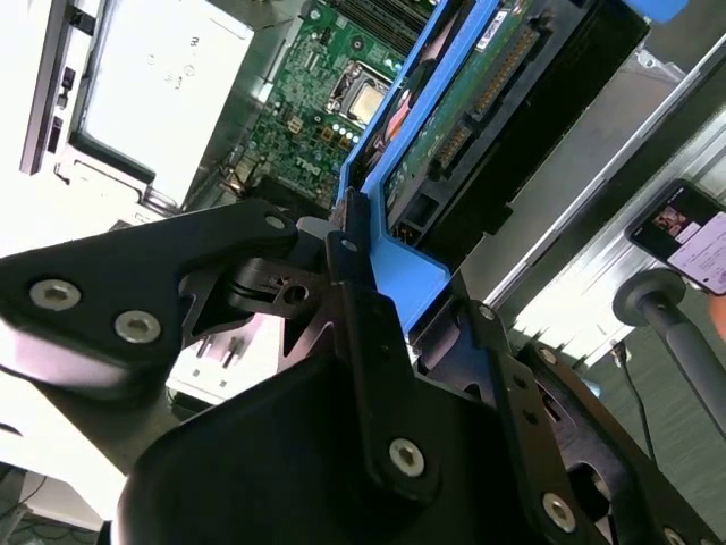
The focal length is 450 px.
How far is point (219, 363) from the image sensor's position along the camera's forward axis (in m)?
0.614

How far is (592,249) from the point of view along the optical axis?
509mm

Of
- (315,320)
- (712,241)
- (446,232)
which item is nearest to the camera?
(315,320)

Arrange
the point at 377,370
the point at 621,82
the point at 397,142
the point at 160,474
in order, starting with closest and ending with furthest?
the point at 160,474 < the point at 377,370 < the point at 397,142 < the point at 621,82

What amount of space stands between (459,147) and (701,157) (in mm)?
464

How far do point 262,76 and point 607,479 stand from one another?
1.310 ft

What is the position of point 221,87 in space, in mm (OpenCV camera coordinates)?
(-87, -113, 279)

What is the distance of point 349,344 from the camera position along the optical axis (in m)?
0.081

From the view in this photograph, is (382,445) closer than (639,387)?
Yes

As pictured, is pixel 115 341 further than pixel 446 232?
No

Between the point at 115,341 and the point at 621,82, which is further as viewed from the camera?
the point at 621,82

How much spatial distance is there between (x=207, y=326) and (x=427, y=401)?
0.163 feet

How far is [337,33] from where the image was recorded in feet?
1.268

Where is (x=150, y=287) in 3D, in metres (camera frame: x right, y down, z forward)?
(-0.035, 0.003, 0.075)

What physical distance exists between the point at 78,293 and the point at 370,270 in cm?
6.3

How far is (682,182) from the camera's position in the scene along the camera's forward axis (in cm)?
45.2

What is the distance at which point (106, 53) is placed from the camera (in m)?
0.269

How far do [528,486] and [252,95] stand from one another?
38.2 centimetres

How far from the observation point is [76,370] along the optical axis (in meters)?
0.063

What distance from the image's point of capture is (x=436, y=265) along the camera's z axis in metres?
0.131

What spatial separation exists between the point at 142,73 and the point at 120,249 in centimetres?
24.7

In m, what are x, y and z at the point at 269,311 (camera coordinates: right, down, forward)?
(-0.022, 0.010, 0.106)

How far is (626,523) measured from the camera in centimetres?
8.4
